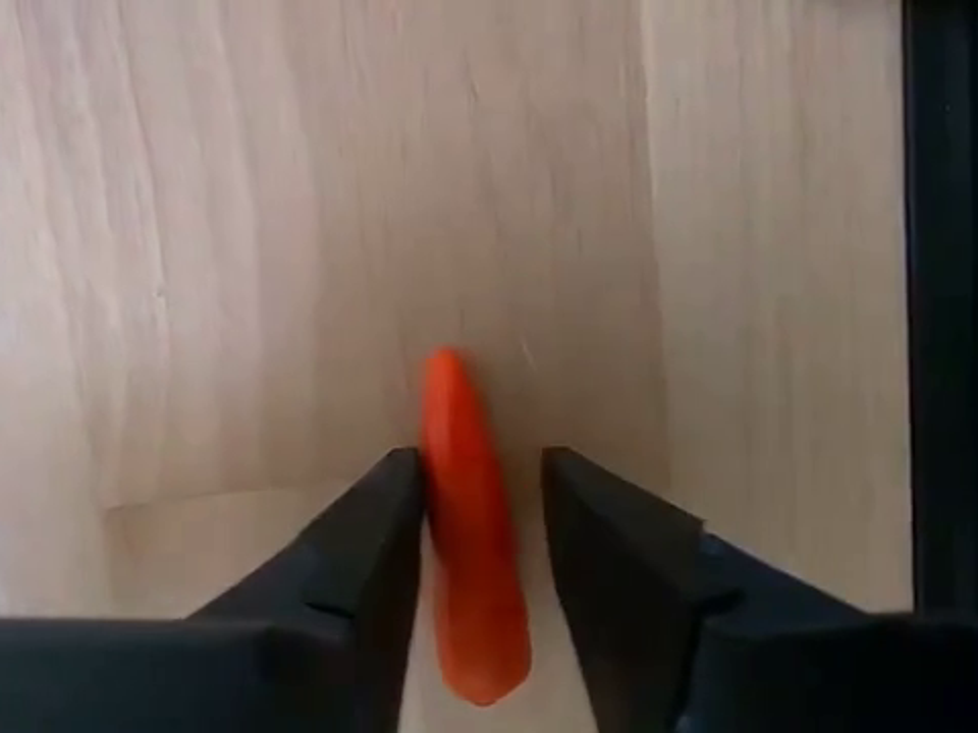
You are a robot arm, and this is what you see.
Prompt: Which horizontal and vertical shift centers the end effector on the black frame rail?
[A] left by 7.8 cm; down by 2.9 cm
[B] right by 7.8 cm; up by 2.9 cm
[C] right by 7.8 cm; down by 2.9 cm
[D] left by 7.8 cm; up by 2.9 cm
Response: B

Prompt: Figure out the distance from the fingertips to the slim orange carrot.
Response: 1.6 cm

